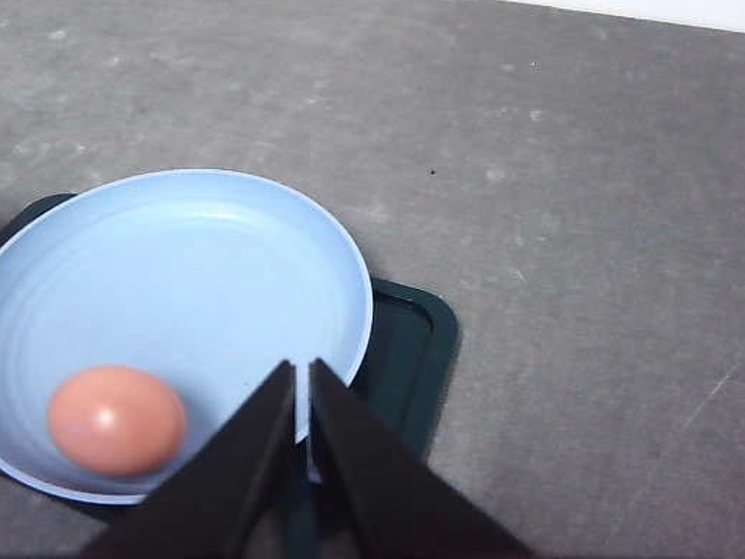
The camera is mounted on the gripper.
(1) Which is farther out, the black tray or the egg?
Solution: black tray
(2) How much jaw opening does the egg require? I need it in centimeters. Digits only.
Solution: 5.3
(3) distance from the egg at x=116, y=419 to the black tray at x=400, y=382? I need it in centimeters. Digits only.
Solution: 13.2
